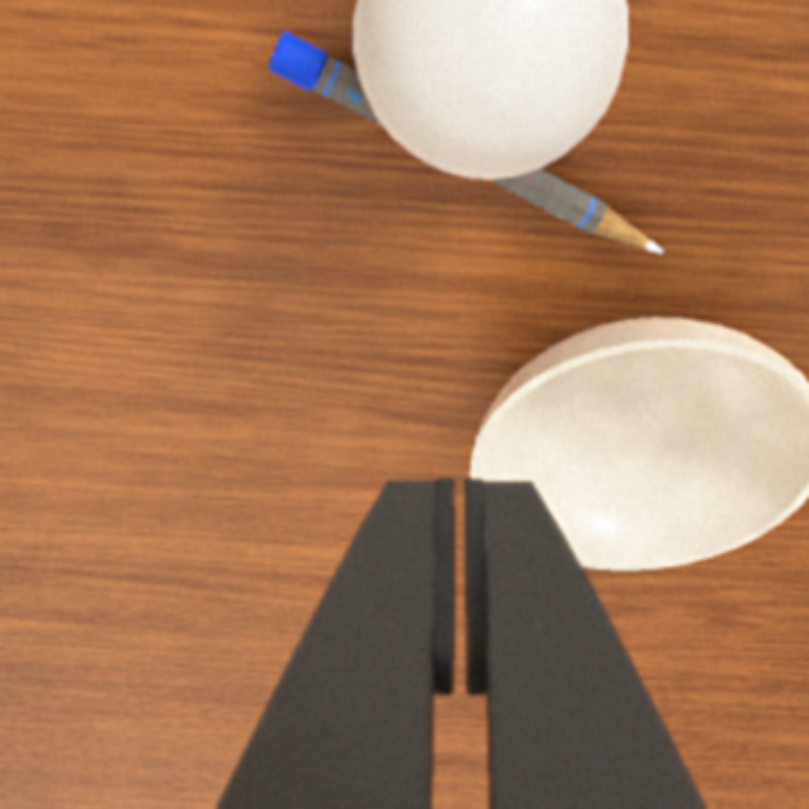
How far is it from the fingertips to the ball? (Unit: centimeters) No need to be exact. Tell me briefly. About 11 centimeters from the ball.
Align with the pencil: left or right? Tell me briefly. The pencil? right.
Would the hand remain short of the surface at (141,30) following a 30 centimeters forward move along its axis? Reply YES or NO. NO
